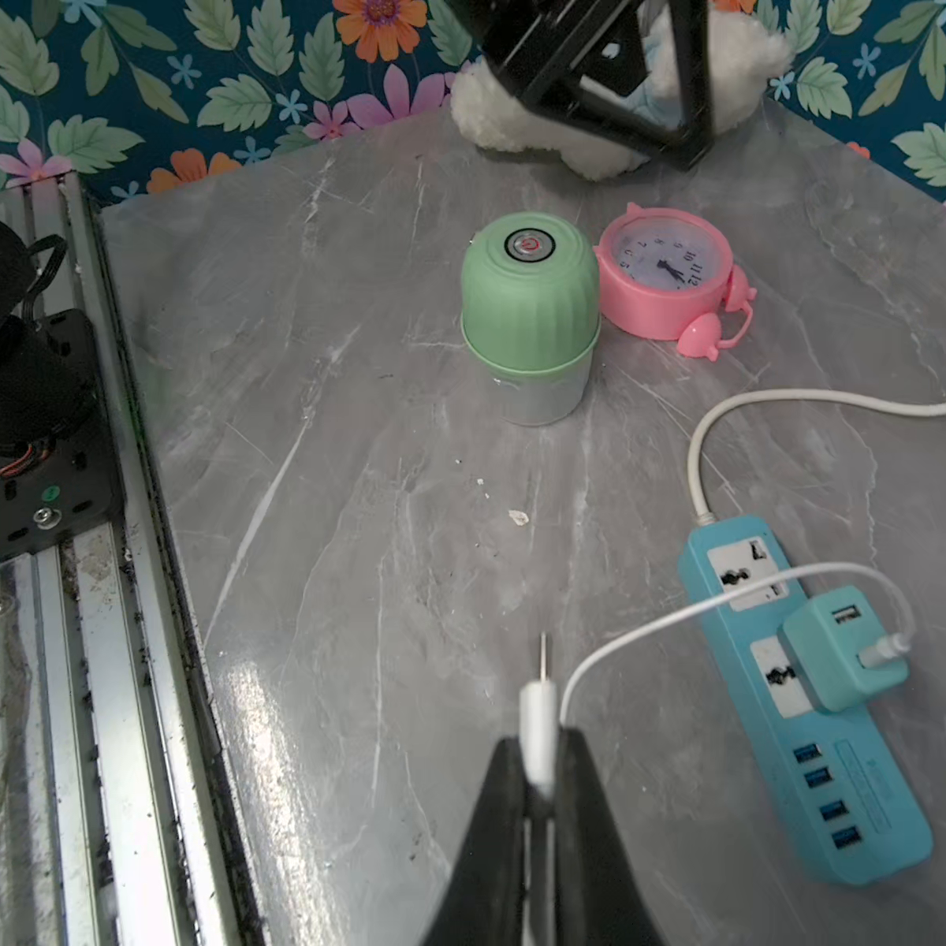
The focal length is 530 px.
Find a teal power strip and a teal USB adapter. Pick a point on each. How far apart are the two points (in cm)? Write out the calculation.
Teal power strip: at (849, 786), depth ≈ 23.6 cm
Teal USB adapter: at (836, 653), depth ≈ 22.5 cm
Gap across the image ≈ 6.1 cm
Depth gap = 23.6 - 22.5 = 1.1 cm
Total distance = sqrt(gap across the image^2 + depth gap^2) = sqrt(6.1^2 + 1.1^2) = 6.2 cm
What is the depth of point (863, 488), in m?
0.352
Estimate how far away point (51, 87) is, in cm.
50.0
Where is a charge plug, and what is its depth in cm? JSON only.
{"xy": [538, 720], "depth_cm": 8.8}
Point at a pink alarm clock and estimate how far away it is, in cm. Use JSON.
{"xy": [666, 275], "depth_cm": 42.0}
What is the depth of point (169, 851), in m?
0.250
